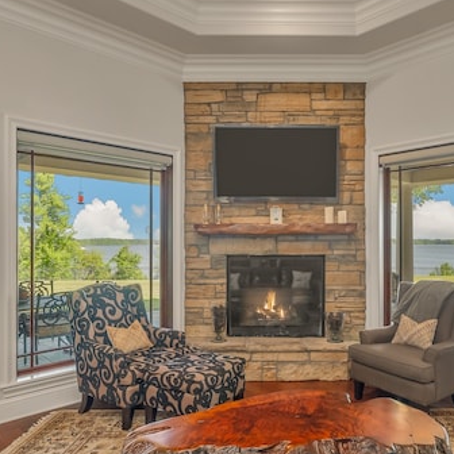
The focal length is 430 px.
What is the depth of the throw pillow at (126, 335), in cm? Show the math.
Opposite edges: (109, 340), (148, 333)
Actual size: about 33.0 cm
Apparent size = sqrt((148 - 109)^2 + (340 - 333)^2) = 40 px
Depth = focal length * actual size / apparent size = 430 * 33.0 / 40 = 354.8 cm
